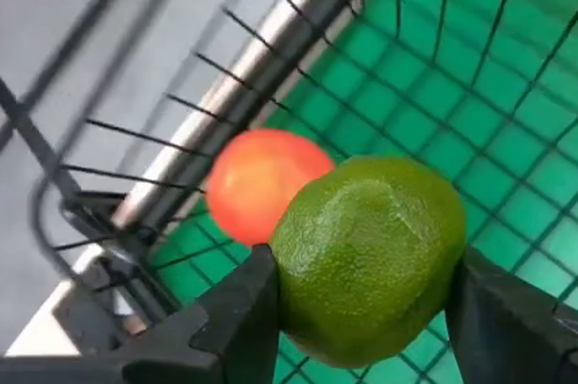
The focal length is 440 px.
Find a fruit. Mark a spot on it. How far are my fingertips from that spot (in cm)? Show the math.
Where the fingertips would meet: pixel (364, 264), depth ≈ 11.0 cm
Fruit: pixel (368, 233), depth ≈ 9.1 cm
Forward = object depth − fingertip depth = 9.1 − 11.0 = -1.9 cm
Right of the fingertips ≈ -0.1 cm
Down from the fingertips ≈ -1.0 cm
Total distance = √(forward² + right² + down²) = √((-1.9)² + (-0.1)² + (-1.0)²) = 2.1 cm
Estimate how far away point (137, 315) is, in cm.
31.0
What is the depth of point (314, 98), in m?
0.292
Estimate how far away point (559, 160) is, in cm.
24.5
